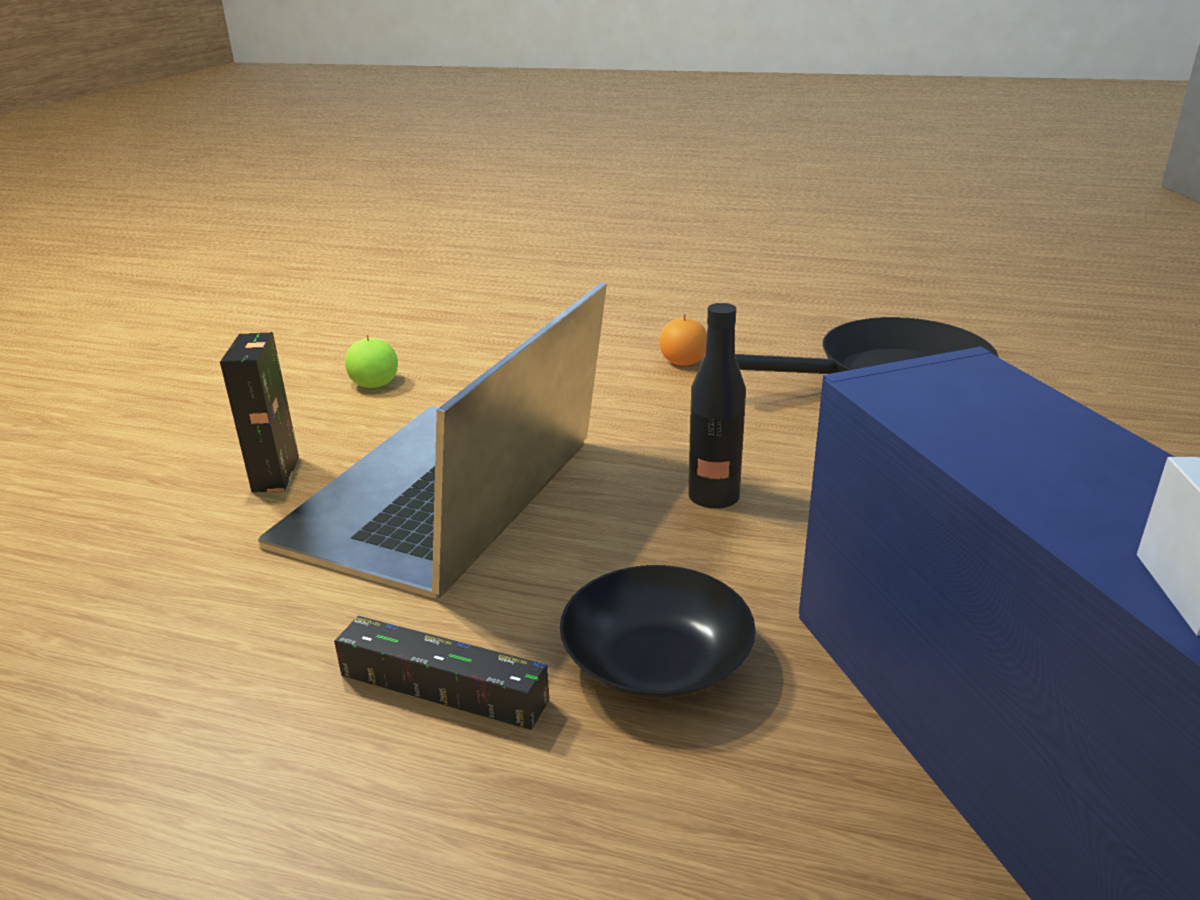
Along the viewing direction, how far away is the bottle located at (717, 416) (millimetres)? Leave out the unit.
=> 1015
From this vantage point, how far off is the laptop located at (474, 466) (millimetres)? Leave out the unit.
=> 915
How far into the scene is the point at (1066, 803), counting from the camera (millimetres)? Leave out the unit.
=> 592
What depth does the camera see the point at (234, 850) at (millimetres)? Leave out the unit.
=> 693
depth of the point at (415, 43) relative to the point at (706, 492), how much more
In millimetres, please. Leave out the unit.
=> 3249
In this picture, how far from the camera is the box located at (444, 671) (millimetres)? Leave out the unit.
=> 793
